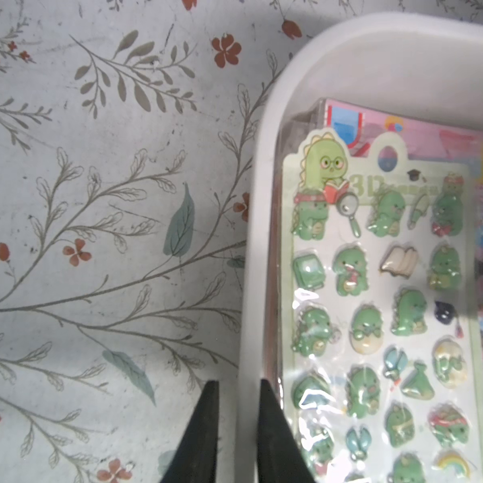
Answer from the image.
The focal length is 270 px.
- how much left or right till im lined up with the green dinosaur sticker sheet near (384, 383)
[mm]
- 62 mm to the right
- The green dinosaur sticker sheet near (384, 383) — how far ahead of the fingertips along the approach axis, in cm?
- ~1.3 cm
